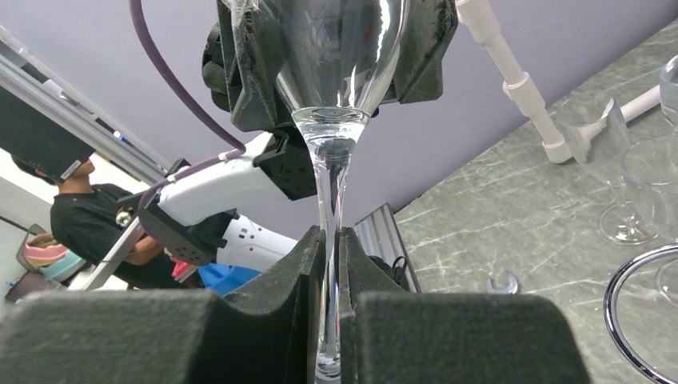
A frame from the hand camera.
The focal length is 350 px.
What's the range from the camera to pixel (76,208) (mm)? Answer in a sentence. The camera is separated from pixel (76,208) by 1281 mm.
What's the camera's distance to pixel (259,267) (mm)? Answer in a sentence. Pixel (259,267) is at a depth of 505 mm.
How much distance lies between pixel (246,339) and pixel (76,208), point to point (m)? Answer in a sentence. The direct distance between pixel (246,339) and pixel (76,208) works out to 1.591 m.
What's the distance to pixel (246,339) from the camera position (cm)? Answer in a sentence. The camera sees pixel (246,339) at a depth of 3.8 cm.
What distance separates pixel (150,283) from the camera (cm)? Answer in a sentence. Pixel (150,283) is at a depth of 146.0 cm.
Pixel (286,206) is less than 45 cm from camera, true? no
